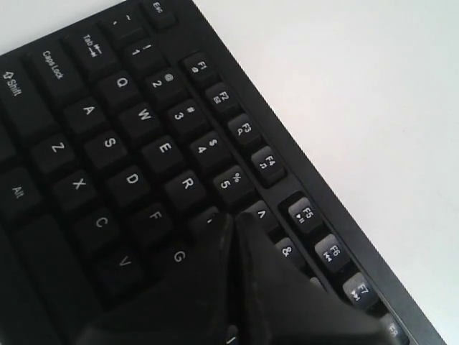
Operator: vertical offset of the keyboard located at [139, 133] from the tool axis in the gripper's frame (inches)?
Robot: 1.1 inches up.
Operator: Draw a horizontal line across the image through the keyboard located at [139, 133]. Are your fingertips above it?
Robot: No.
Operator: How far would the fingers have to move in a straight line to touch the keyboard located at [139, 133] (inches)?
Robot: Approximately 2.9 inches.
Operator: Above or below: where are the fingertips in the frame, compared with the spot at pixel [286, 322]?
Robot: Above.
